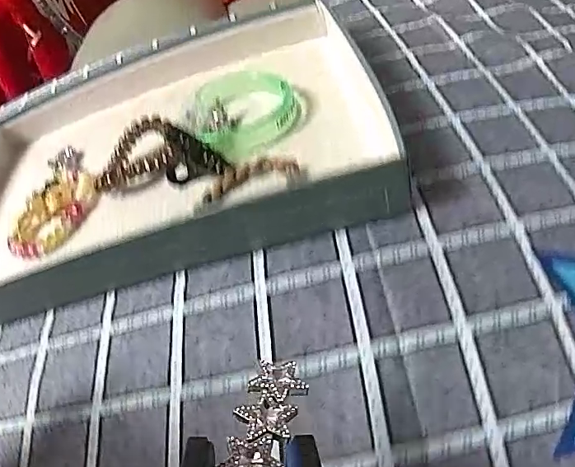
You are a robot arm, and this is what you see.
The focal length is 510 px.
Between the spot at (438, 24) and the spot at (137, 249), the one that lies farther from the camera is the spot at (438, 24).
Along the camera's viewing axis, the spot at (572, 464) is 13.7 cm out.
Checking the spot at (15, 263) against the spot at (80, 436), the farther from the camera turns out to be the spot at (15, 263).
